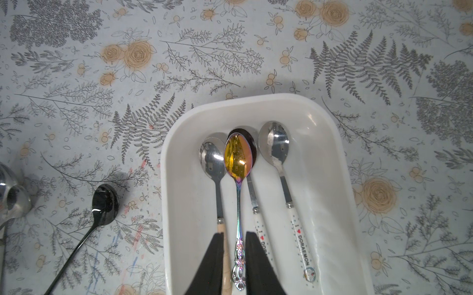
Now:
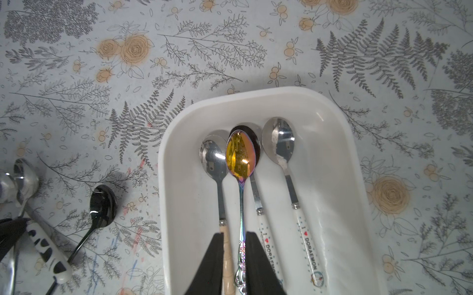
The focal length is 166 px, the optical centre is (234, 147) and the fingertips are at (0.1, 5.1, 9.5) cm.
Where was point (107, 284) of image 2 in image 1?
[107, 280]
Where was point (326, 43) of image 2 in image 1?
[319, 52]
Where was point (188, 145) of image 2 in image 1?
[189, 146]
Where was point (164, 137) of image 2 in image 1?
[166, 139]
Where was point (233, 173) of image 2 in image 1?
[230, 174]
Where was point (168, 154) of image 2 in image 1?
[170, 155]
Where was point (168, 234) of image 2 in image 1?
[169, 233]
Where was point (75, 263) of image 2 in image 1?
[76, 260]
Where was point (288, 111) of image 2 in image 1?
[283, 116]
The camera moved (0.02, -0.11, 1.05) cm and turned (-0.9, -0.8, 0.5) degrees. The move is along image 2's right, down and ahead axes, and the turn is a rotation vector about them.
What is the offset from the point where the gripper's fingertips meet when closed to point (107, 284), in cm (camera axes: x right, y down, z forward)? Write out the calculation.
Match in image 1: (107, 280)
Lens distortion: small
With the camera's turn undone = (107, 280) rotated by (0.9, 0.8, -0.5) degrees = (113, 275)
Parallax in y = 275 - 284 = -9 px, too small to triangulate
Depth by eye ≈ 19.4 cm
Right of the camera ≈ -14.9 cm
Down from the camera ≈ 15.0 cm
Offset = (right, down, depth) - fingertips = (-14.9, 15.0, 19.4) - (0.1, 5.1, 9.5) = (-15.0, 9.9, 9.9) cm
Between the fingers? no
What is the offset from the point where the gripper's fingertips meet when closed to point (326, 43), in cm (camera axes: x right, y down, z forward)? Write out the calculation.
Match in image 1: (319, 52)
Lens distortion: small
With the camera's turn undone = (319, 52) rotated by (0.9, 0.8, -0.5) degrees = (322, 47)
Parallax in x = 322 - 326 = -4 px, too small to triangulate
Depth by eye ≈ 21.3 cm
Right of the camera ≈ 11.9 cm
Down from the camera ≈ -12.5 cm
Offset = (right, down, depth) - fingertips = (11.9, -12.5, 21.3) - (0.1, 5.1, 9.5) = (11.8, -17.6, 11.8) cm
Between the fingers? no
